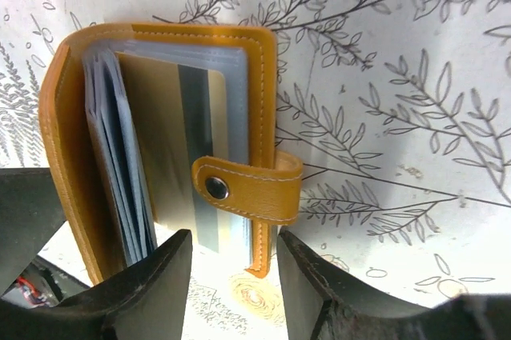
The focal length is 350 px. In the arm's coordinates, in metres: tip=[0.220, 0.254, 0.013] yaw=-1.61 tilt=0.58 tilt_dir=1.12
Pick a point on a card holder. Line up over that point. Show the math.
Card holder: at (112, 220)
Where the gripper would land: (235, 238)
Offset right in the image ≈ -0.040 m
Offset up in the image ≈ 0.014 m
Image right, in the arm's axes = (cos(yaw), sin(yaw)) = (cos(-1.61), sin(-1.61)) = (-0.039, -0.999)
Image up, in the arm's axes = (-sin(yaw), cos(yaw)) = (0.999, -0.039)
Move = offset right × image right + offset up × image up = -0.040 × (-0.039, -0.999) + 0.014 × (0.999, -0.039) = (0.016, 0.039) m
Target = tip + move = (0.220, 0.254) + (0.016, 0.039) = (0.236, 0.293) m
Length of the move = √(0.016² + 0.039²) = 0.042 m
Lined up before moving (within 0.02 m)? 0.042 ≥ 0.02, so no
